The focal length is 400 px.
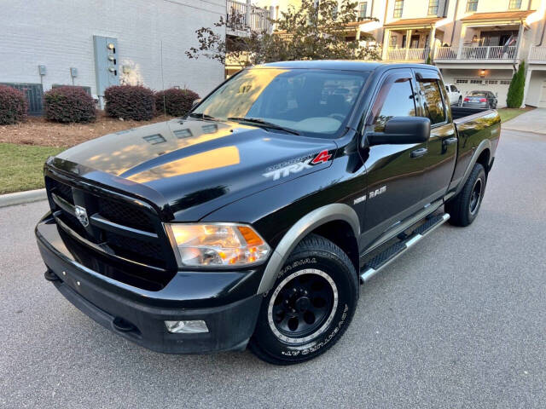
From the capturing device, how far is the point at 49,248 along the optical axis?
2.48 metres

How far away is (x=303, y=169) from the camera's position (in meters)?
2.37

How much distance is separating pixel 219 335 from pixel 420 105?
2.79 m

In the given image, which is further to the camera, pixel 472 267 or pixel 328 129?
pixel 472 267

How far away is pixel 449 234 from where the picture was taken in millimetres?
4922

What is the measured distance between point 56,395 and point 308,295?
153 cm

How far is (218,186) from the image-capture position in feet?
6.72

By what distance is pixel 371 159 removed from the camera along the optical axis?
283 cm

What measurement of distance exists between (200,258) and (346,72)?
208 cm

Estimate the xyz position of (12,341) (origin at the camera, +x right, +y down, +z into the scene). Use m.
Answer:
(-1.74, 0.91, 2.67)

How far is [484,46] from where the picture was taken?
117 feet

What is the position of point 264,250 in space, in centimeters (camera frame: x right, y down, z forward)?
(-5, 24, 207)

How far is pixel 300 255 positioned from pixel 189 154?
0.88 m

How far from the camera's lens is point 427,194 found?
12.6 ft

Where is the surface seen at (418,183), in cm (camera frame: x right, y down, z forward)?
(128, -18, 354)

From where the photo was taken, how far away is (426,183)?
12.1ft

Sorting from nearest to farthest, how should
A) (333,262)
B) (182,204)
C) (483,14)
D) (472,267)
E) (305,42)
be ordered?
(182,204)
(333,262)
(472,267)
(305,42)
(483,14)

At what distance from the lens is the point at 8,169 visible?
6438 millimetres

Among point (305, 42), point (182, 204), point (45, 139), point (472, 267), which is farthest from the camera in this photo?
point (305, 42)

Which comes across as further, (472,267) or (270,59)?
(270,59)

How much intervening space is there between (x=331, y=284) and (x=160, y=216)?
3.92ft

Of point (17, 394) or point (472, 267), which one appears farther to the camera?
point (472, 267)

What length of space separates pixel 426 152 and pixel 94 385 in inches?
121
